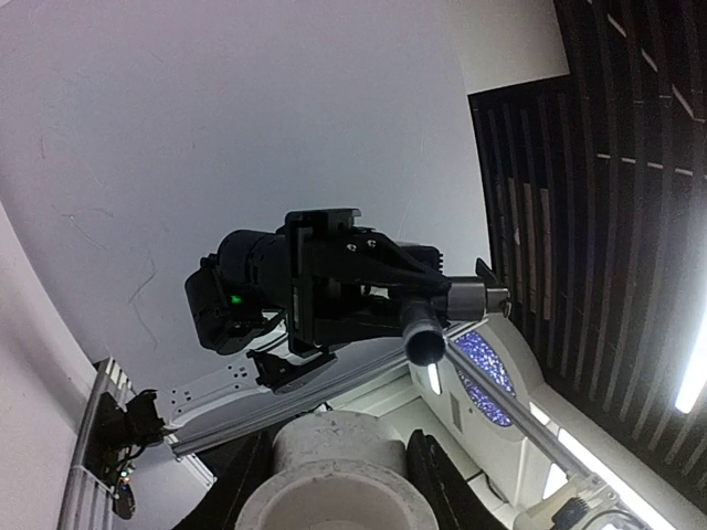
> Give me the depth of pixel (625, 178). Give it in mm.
1414 millimeters
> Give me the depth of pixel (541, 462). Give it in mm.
3112 millimeters
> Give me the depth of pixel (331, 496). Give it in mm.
64 millimeters
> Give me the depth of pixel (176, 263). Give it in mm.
677 millimeters
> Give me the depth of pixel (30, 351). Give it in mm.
447 millimeters
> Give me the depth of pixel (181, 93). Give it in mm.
576 millimeters
